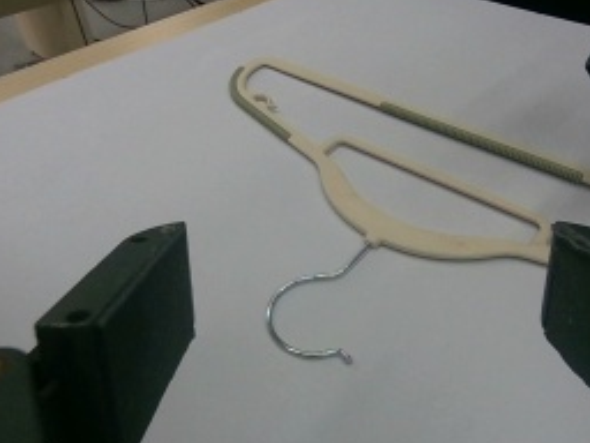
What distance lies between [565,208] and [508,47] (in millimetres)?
229

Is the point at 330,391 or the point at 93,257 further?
the point at 93,257

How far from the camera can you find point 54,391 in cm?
6.9

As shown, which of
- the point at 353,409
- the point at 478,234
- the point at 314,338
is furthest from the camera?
the point at 478,234

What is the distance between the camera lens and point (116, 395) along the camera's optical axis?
0.232 ft

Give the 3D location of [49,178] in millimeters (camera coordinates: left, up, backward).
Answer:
(159, 28, -336)

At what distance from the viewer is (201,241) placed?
28.7 cm

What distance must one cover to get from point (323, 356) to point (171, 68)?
1.046ft

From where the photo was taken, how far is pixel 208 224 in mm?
297

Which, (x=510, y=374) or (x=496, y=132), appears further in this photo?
(x=496, y=132)

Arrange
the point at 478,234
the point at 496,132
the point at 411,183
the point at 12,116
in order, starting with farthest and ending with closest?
the point at 12,116
the point at 496,132
the point at 411,183
the point at 478,234

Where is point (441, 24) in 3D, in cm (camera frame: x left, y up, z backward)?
(-15.0, 20.2, -49.9)

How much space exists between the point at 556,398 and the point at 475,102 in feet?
0.809

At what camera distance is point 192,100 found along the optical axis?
40.4 cm

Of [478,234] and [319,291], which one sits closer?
[319,291]

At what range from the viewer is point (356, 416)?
0.207 metres

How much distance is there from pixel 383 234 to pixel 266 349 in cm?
9.4

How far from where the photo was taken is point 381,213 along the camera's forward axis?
294 mm

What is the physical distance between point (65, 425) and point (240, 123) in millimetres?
321

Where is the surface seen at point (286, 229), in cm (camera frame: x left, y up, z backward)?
(0.4, -0.5, -29.0)

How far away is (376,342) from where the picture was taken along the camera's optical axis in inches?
9.14

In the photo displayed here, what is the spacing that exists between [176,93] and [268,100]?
0.078 m

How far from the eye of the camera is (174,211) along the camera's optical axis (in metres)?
0.307
